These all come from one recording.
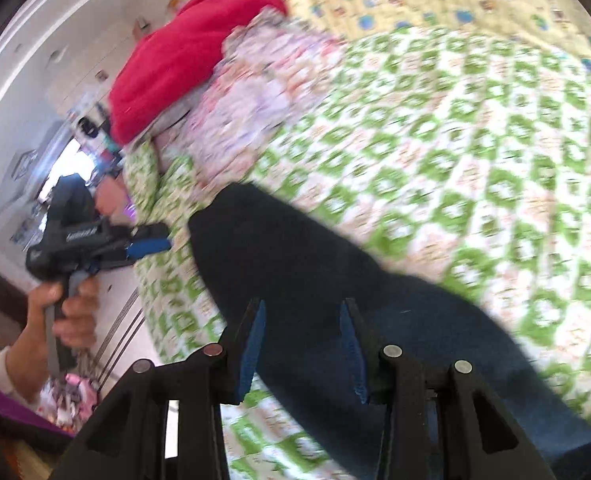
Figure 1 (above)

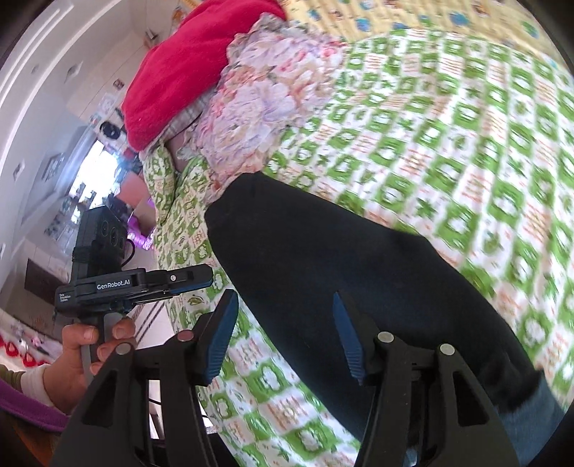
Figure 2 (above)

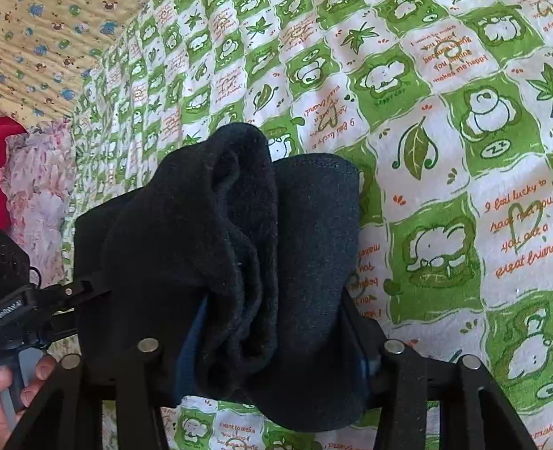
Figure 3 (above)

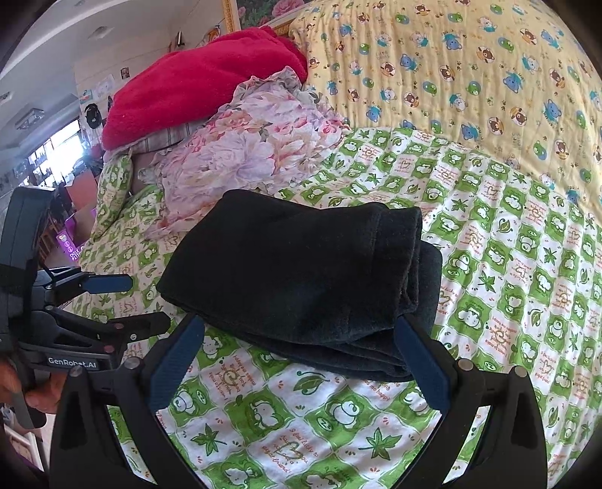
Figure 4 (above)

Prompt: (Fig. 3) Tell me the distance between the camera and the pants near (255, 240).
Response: The pants near (255, 240) sit about 10.1cm away.

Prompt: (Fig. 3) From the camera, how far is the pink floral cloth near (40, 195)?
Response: Its depth is about 44.7cm.

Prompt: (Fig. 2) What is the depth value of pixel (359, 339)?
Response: It's about 7.7cm away.

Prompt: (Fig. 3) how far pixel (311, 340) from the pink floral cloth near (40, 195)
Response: Somewhere around 65.5cm.

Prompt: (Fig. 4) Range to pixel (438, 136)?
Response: 34.4cm.

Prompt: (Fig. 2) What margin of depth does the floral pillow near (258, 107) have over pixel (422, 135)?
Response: That's about 16.3cm.

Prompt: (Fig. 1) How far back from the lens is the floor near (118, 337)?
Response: Looks like 192.5cm.

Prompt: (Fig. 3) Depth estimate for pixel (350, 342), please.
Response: 8.3cm, roughly.

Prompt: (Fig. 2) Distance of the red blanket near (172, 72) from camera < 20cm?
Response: No.

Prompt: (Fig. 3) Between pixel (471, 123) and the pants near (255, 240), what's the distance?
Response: My estimate is 10.6cm.

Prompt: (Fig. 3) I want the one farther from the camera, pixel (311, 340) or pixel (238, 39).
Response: Farther: pixel (238, 39)

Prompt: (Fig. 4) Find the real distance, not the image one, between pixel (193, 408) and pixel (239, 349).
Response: Just about 7.3cm.

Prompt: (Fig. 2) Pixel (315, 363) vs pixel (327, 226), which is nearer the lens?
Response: Pixel (315, 363) is nearer.

